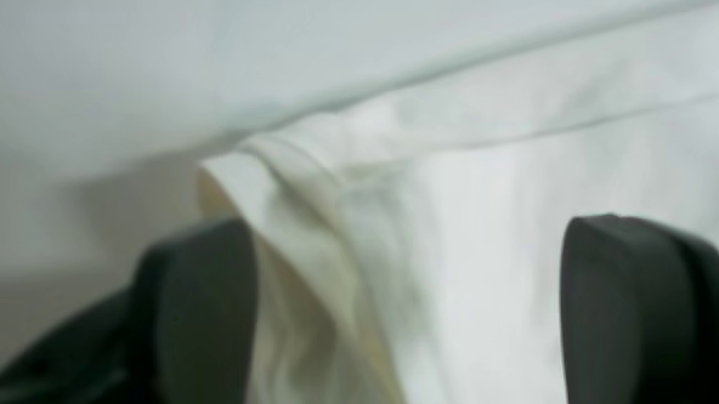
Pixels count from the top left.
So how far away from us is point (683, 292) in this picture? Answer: 76 millimetres.
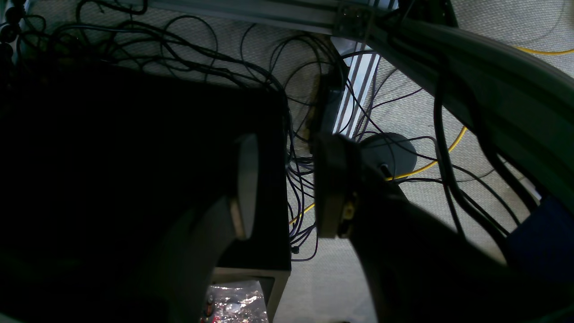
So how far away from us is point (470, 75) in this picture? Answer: 217 millimetres.
